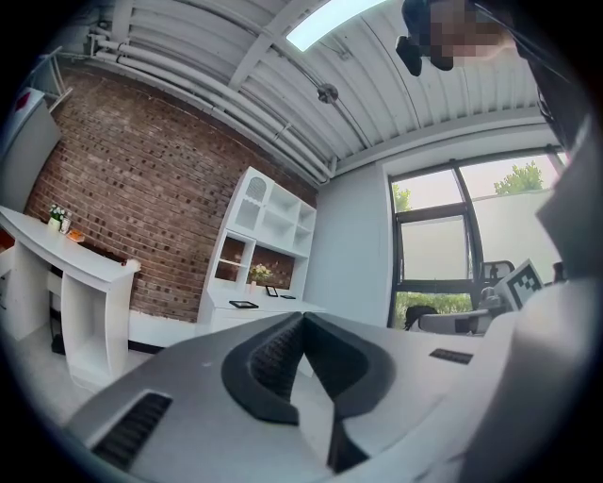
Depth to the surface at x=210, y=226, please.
Around 1221mm.
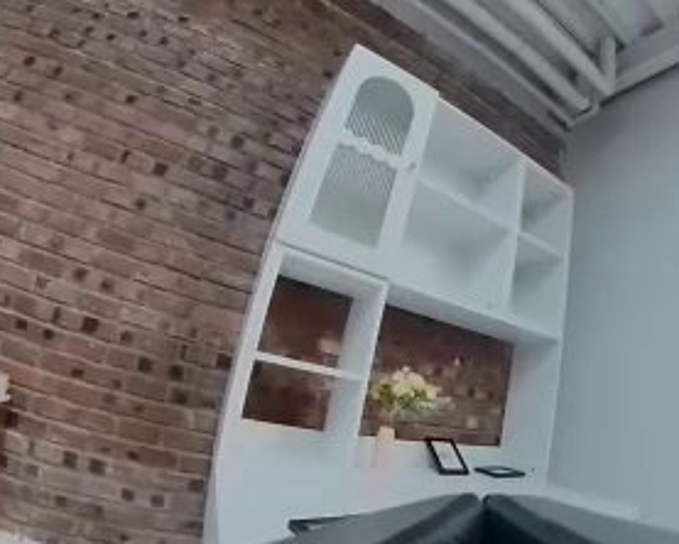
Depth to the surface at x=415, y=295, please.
Around 997mm.
